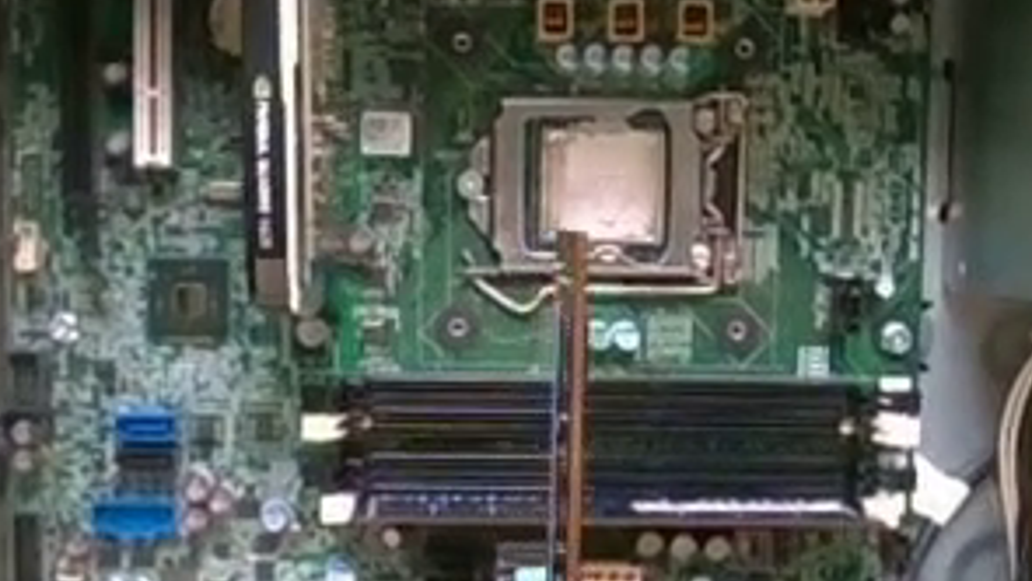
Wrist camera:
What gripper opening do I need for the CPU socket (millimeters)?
46

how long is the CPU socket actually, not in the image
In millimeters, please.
72

